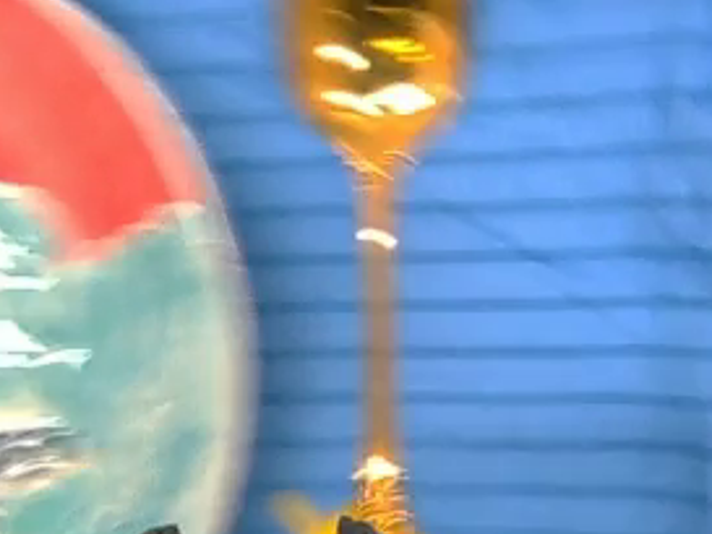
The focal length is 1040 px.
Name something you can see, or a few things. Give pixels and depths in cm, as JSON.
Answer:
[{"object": "gold spoon", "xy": [374, 121], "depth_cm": 25.0}]

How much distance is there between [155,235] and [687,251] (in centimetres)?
12.4

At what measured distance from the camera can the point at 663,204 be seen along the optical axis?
24.7 cm

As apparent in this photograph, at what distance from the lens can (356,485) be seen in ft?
0.845

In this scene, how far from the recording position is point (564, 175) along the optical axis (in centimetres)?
24.9

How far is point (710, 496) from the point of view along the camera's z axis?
9.74 inches

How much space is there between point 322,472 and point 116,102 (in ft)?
0.337

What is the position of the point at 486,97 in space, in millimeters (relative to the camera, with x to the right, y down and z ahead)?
(30, -39, 251)

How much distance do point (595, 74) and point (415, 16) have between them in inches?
1.71

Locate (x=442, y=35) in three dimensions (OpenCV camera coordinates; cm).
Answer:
(1.9, -5.2, 24.5)

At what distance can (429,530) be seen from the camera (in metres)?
0.256

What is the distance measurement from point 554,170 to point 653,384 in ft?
0.184

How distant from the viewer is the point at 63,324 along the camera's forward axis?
0.847 feet

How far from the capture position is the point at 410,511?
25.6 cm

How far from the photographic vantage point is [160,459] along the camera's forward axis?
0.248 metres
